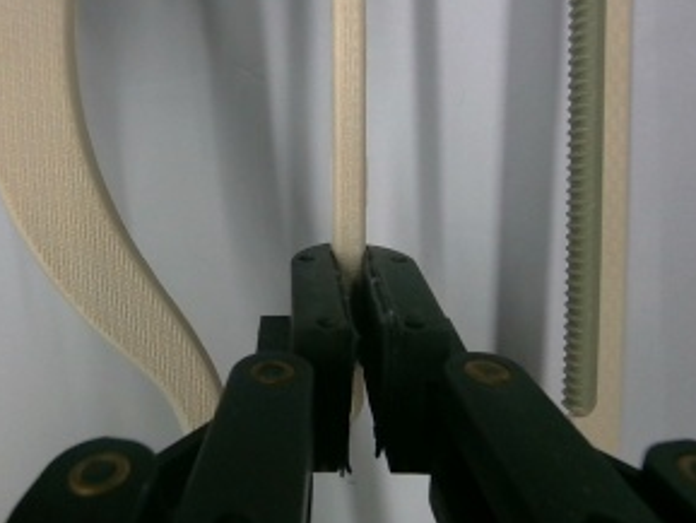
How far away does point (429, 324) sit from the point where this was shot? Roughly 0.075 m
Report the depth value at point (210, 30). Roughly 0.141 m
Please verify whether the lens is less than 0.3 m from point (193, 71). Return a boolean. True
